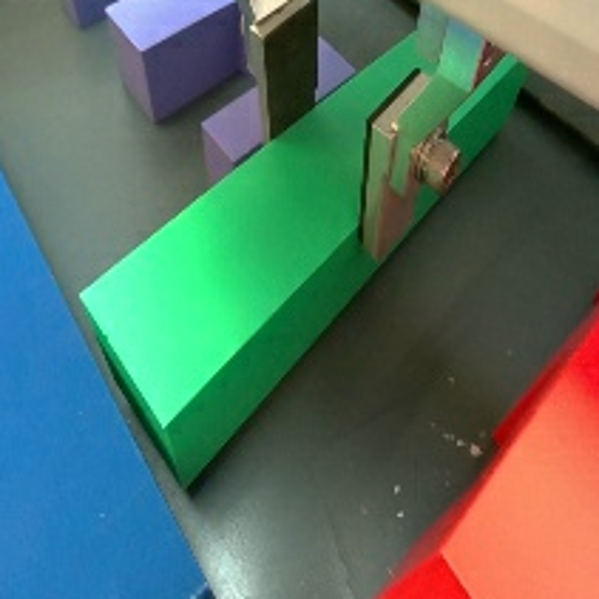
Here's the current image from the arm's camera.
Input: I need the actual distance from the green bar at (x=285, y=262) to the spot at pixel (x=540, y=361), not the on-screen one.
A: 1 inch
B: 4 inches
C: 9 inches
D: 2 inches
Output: B
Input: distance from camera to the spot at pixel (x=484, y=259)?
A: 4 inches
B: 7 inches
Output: B
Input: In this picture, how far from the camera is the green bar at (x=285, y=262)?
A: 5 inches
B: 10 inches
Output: A
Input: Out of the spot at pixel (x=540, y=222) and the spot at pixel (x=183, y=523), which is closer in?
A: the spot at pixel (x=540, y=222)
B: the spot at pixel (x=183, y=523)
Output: B
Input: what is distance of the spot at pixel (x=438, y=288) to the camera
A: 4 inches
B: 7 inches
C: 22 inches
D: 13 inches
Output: B
